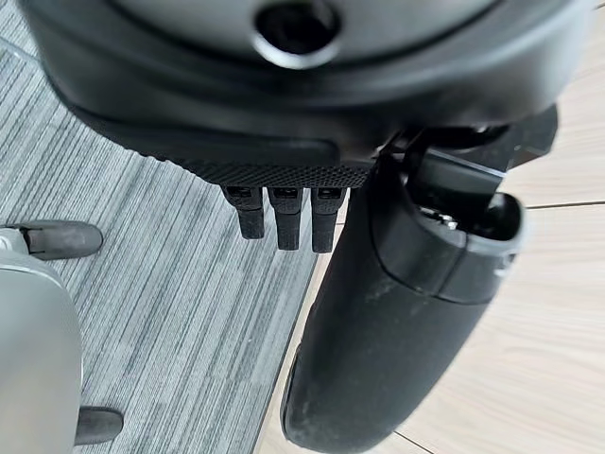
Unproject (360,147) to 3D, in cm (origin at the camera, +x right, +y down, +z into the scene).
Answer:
(0.9, -1.8, 5.5)

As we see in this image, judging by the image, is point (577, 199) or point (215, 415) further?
point (215, 415)

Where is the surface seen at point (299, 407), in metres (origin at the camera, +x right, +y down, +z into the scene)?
(-0.005, 0.045, 0.077)

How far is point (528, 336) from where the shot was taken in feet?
1.34

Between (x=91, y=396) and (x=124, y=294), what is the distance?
0.20 metres

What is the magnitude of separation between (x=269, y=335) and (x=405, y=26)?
2.585 feet

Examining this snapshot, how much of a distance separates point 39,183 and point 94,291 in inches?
8.17

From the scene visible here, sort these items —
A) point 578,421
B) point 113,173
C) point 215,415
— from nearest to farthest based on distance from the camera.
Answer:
point 578,421, point 113,173, point 215,415

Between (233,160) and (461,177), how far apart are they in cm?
4.7

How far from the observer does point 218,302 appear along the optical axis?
67.3 centimetres

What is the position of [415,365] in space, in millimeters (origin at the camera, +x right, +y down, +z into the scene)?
(21, 28, 62)

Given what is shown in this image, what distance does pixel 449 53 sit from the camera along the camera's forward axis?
0.04 meters

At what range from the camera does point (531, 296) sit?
0.42m

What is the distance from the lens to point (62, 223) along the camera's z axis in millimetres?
482

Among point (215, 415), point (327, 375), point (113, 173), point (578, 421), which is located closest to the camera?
point (327, 375)

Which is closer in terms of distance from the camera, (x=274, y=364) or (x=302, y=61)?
(x=302, y=61)

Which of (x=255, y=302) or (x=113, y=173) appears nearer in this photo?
(x=113, y=173)

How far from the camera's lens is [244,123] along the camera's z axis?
2.02 inches

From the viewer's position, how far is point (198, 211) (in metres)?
0.64

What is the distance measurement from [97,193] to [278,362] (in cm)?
57.6

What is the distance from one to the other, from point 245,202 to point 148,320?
1.859 ft

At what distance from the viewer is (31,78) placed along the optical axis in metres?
0.47

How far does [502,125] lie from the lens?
0.05 m
